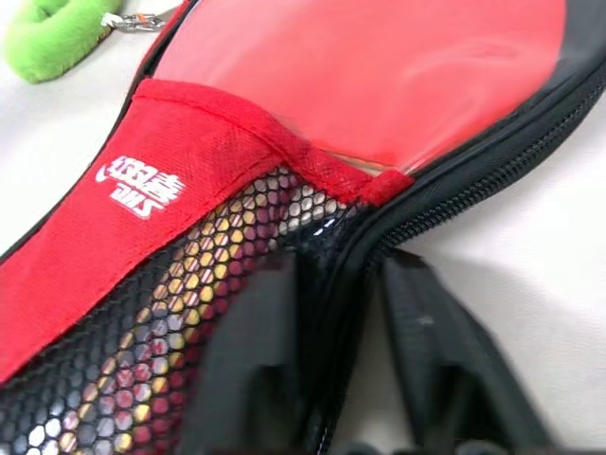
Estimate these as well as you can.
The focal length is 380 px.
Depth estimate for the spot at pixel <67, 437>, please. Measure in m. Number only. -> 0.075
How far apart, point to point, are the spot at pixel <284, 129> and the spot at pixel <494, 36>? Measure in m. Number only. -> 0.063
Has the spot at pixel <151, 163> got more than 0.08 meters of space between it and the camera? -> Yes.
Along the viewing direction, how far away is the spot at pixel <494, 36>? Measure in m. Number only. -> 0.100
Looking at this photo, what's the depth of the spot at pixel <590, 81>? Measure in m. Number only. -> 0.089
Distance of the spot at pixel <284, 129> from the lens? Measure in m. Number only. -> 0.100
